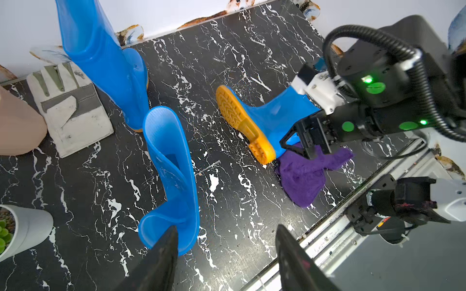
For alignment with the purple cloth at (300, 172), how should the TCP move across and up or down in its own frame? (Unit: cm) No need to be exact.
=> Right: 19cm; down: 17cm.
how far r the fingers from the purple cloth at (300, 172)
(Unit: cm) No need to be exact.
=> 39cm.
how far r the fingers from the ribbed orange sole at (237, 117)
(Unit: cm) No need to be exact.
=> 34cm.
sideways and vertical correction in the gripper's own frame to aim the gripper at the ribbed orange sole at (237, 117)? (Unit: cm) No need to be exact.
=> Right: 2cm; down: 5cm.
